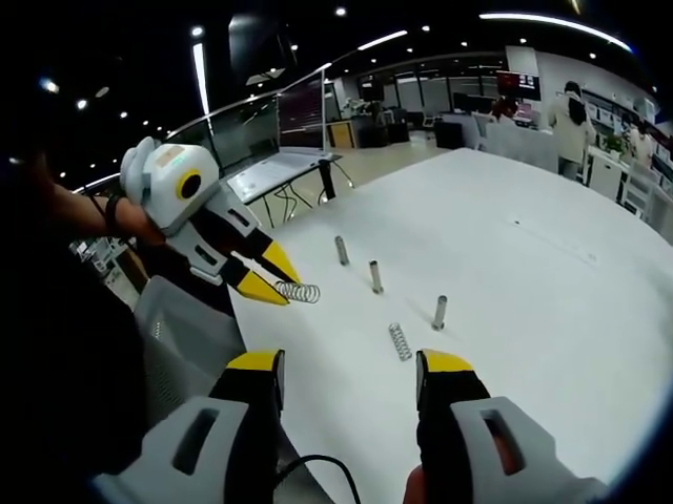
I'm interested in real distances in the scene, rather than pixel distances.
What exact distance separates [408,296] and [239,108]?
254.71 inches

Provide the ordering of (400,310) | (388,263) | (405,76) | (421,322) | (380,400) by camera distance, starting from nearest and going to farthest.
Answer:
(380,400) → (421,322) → (400,310) → (388,263) → (405,76)

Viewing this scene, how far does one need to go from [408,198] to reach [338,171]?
326.5 centimetres

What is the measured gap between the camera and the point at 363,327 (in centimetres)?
30.2

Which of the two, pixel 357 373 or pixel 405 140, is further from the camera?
pixel 405 140

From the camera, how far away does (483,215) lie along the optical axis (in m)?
0.450

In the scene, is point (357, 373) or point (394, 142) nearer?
point (357, 373)

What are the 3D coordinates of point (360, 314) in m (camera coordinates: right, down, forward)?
(0.022, 0.086, 0.321)

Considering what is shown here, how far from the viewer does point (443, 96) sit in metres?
3.949

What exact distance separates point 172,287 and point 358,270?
326 millimetres

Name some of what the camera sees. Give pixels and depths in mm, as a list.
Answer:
- loose spring (400, 341): 266 mm

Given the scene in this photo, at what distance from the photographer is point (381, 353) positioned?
0.263 metres

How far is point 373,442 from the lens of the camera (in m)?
0.173

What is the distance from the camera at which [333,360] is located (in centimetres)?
26.8

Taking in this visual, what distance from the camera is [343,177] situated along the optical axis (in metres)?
3.244

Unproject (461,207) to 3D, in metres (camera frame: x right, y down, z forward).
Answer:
(0.291, -0.124, 0.497)

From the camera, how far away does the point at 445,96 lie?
391.7 cm

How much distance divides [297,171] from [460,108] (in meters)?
5.201
